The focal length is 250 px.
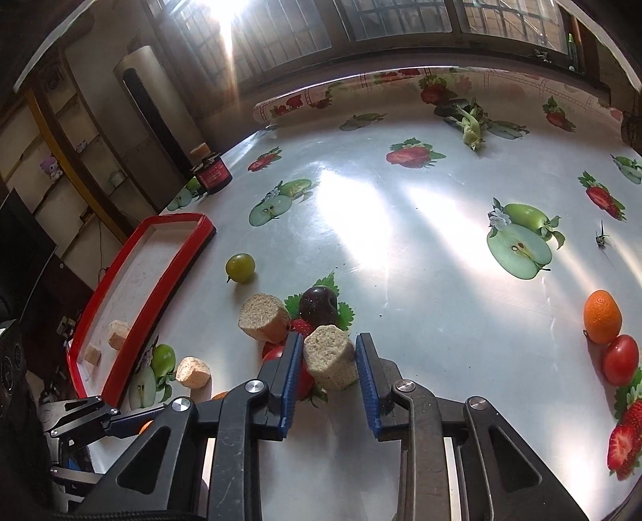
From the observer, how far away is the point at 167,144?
140.3 cm

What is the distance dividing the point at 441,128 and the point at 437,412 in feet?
1.288

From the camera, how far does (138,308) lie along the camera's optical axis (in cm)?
25.7

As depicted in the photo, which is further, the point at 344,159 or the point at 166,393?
the point at 344,159

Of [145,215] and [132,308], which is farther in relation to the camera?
[145,215]

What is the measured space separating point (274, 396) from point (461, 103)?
45.7 cm

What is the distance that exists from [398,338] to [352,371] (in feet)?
0.139

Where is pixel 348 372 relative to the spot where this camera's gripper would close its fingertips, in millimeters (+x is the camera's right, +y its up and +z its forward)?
(9, -12, -10)

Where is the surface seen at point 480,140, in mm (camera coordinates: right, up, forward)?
(196, 175, 238)

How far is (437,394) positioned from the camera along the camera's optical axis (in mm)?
118

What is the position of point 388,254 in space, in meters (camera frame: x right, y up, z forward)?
(0.048, 0.017, 0.189)

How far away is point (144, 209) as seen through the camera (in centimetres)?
161.7

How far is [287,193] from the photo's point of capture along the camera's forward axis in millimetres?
301

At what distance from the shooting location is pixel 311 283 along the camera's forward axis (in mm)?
197

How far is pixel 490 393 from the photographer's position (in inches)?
4.19

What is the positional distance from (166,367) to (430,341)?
23.0cm

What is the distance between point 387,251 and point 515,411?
0.150 metres

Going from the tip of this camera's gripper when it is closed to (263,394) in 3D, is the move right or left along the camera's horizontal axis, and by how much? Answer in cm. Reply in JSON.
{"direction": "left", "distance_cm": 2.3}

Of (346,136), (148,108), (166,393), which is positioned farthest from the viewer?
(148,108)

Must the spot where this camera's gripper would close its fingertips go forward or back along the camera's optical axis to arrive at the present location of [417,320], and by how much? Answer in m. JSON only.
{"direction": "forward", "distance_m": 0.021}

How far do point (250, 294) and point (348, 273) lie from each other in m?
0.088

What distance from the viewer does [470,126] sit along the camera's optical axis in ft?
0.790

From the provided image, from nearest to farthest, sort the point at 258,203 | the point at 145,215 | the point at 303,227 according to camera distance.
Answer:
the point at 303,227
the point at 258,203
the point at 145,215

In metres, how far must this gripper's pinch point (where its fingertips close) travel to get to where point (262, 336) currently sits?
0.052

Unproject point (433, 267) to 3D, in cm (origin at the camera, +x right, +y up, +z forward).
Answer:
(7.8, 0.6, 16.9)

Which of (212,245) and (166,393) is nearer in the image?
(166,393)

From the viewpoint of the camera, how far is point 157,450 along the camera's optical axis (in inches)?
1.85
